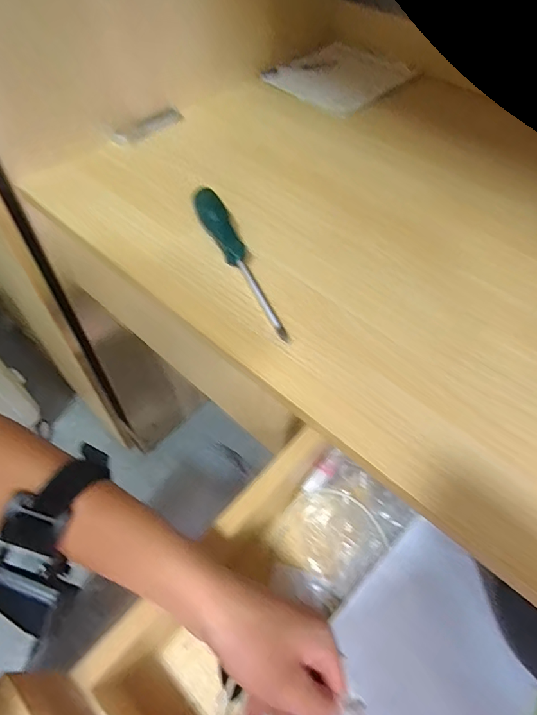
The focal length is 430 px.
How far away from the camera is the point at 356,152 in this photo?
542mm

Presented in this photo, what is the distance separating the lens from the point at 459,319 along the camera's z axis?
1.252 ft

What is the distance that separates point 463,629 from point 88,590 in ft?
1.203

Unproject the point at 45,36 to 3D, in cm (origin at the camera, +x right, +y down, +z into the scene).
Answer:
(-22.4, -32.4, 43.8)

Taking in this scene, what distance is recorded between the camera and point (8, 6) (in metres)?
0.393

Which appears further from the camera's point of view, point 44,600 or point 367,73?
point 367,73

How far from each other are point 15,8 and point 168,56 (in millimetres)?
207

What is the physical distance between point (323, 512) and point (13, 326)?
1.296 meters

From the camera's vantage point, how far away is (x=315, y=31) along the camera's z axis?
2.228ft

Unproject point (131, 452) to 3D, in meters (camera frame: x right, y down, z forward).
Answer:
(-0.351, 0.244, 1.109)

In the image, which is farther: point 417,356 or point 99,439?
point 99,439

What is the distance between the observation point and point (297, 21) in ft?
2.113

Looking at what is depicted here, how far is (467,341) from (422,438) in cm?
10.4

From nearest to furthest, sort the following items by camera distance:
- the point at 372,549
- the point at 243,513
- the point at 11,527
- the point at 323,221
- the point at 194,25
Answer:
the point at 11,527
the point at 243,513
the point at 372,549
the point at 323,221
the point at 194,25

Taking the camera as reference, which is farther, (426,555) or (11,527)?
(426,555)

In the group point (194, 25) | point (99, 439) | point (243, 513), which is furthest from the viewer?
point (99, 439)

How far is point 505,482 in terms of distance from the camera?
29.6 centimetres

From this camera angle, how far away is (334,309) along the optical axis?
0.381 m

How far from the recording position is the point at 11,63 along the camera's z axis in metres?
0.425

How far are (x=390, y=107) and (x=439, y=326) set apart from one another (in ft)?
1.255

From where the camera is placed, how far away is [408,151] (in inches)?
21.16

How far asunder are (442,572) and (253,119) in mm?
567

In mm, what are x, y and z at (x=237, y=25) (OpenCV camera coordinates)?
(-42, -456, 595)
